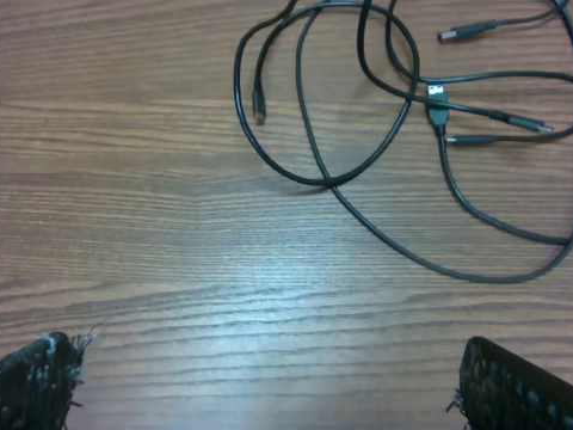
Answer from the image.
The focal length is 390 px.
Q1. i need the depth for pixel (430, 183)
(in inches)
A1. approximately 12.2 in

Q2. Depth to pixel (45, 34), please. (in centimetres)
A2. approximately 37.4 cm

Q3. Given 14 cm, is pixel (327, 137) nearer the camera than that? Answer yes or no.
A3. no

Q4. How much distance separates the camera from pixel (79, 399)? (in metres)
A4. approximately 0.270 m

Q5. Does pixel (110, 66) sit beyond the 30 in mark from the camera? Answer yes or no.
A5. no

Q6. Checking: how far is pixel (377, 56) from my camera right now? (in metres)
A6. approximately 0.350 m

